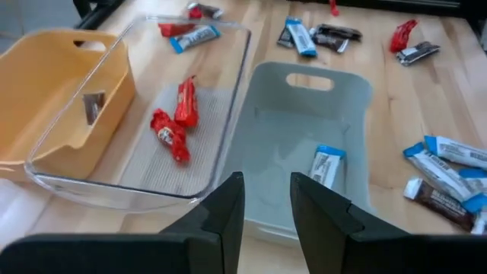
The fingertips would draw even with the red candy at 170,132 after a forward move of 19.3 centimeters.
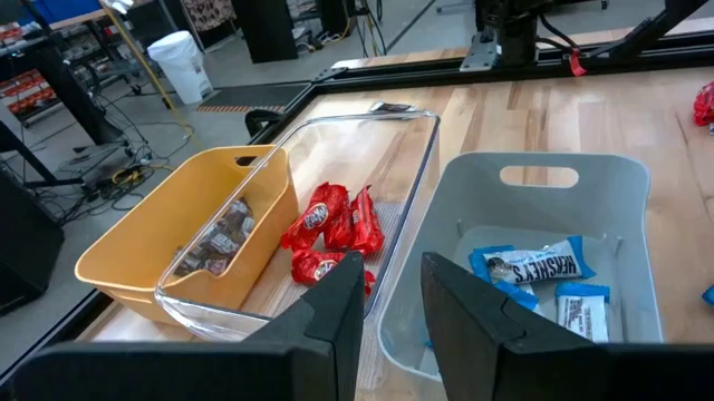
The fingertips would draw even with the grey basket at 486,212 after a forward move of 21.0 centimeters.
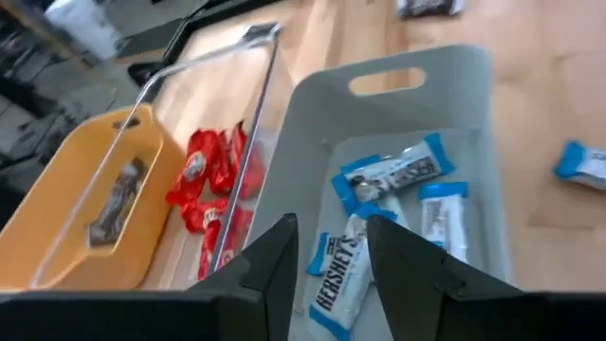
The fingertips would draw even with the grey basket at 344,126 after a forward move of 18.5 centimeters.
